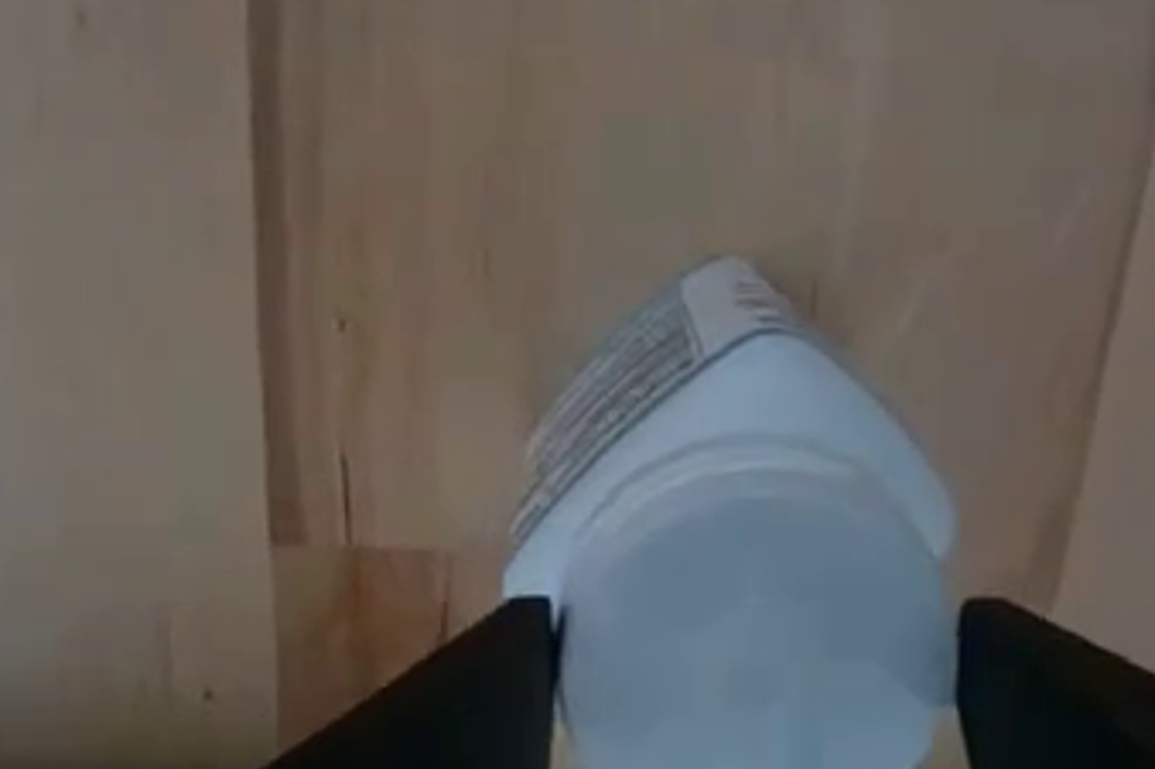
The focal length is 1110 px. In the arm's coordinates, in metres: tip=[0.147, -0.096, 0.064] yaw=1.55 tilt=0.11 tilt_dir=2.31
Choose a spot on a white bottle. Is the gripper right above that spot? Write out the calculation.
White bottle: pixel (739, 599)
Spot straight below the gripper: (768, 658)
Error right in the picture ≈ -0.003 m
Error up in the picture ≈ 0.008 m
Picture right, in the arm's axes = (cos(yaw), sin(yaw)) = (cos(1.55), sin(1.55)) = (0.021, 1.000)
Picture up, in the arm's axes = (-sin(yaw), cos(yaw)) = (-1.000, 0.021)
Move = error right × picture right + error up × picture up = -0.003 × (0.021, 1.000) + 0.008 × (-1.000, 0.021) = (-0.008, -0.003) m
Goal = tip + move = (0.147, -0.096) + (-0.008, -0.003) = (0.139, -0.099) m
Distance to move = √((-0.008)² + (-0.003)²) = 0.009 m
Lined up (within 0.02 m)? 0.009 < 0.02, so yes
